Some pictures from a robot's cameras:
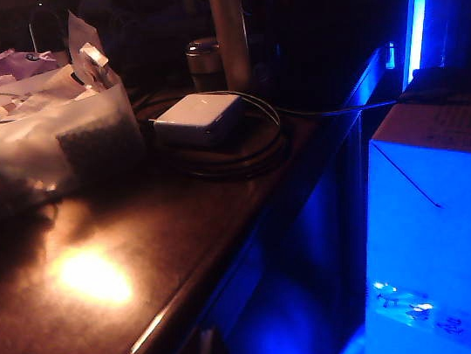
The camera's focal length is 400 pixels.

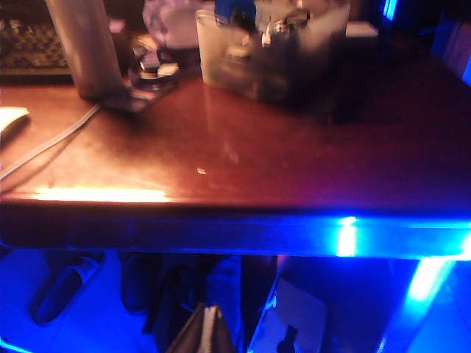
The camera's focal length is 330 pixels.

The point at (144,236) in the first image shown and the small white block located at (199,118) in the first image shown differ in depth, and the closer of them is the point at (144,236) in the first image shown.
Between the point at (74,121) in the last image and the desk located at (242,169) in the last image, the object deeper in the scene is the point at (74,121) in the last image.
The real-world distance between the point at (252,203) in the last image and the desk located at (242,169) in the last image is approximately 49 mm.
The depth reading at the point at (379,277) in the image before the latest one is 385 mm.
